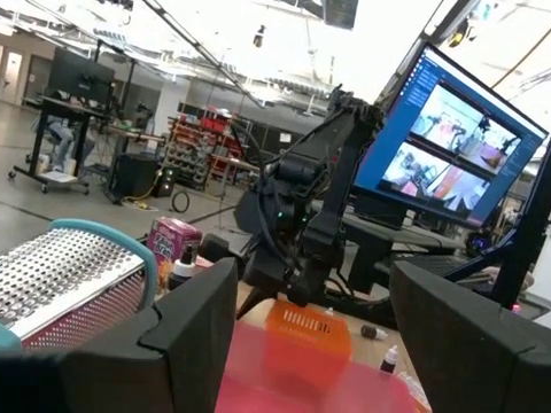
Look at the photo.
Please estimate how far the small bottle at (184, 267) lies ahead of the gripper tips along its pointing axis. 343 mm
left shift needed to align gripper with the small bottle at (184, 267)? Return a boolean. true
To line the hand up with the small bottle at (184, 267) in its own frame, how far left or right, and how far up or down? left by 141 mm and down by 186 mm
